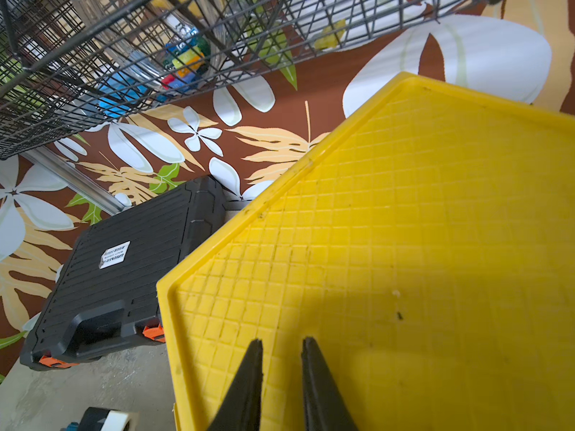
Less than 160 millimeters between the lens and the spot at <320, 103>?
No.
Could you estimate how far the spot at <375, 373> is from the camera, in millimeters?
93 millimeters.
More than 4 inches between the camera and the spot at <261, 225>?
Yes.
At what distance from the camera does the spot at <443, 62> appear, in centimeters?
24 centimeters.
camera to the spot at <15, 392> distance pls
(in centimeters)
47 centimeters.
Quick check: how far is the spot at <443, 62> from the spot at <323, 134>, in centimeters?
15 centimeters.
